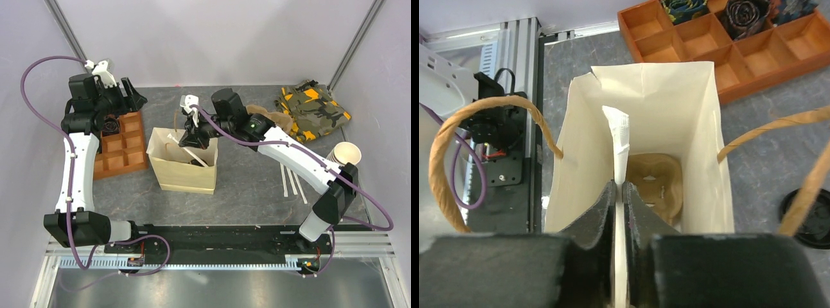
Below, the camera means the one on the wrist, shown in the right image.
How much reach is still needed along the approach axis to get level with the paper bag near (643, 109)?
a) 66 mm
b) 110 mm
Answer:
b)
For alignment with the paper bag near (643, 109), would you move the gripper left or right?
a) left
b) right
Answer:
b)
